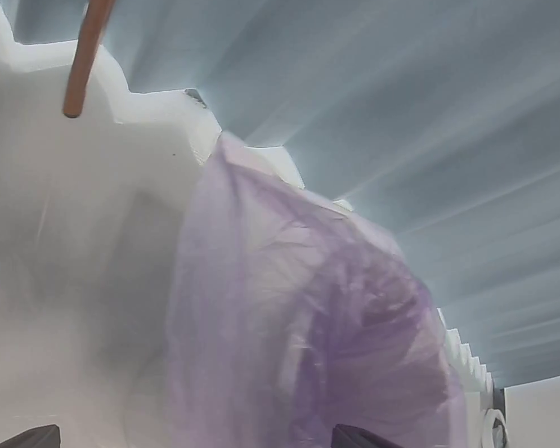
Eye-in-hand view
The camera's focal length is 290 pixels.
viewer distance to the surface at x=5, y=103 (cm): 28.2
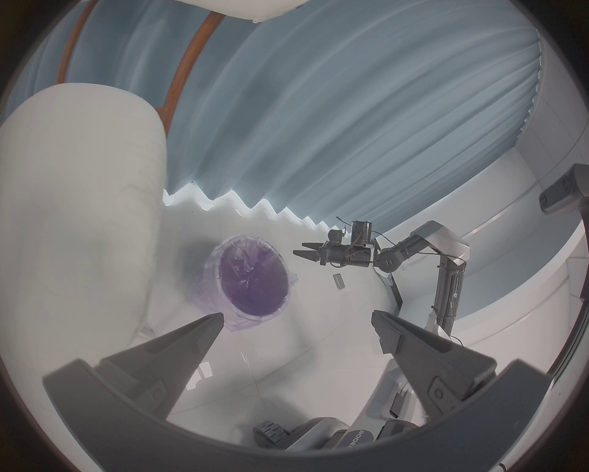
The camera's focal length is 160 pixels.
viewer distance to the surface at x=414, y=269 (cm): 182.4
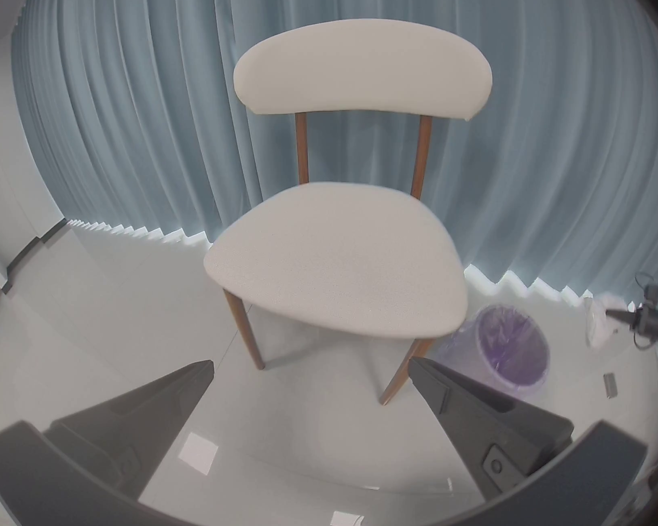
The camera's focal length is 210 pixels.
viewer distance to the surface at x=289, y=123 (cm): 57.6
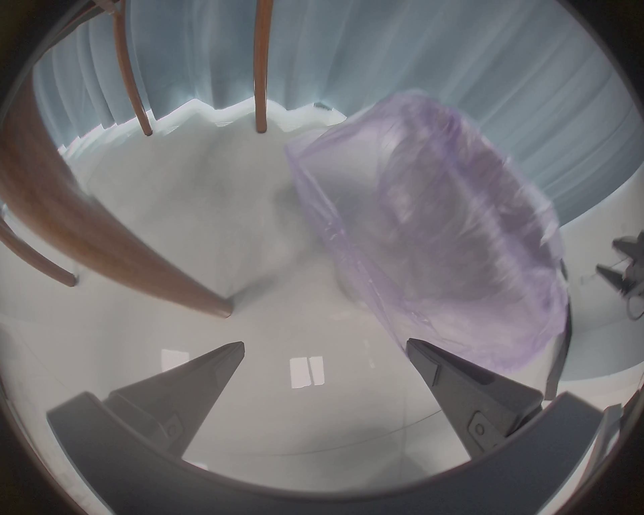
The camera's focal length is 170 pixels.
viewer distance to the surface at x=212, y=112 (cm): 37.7
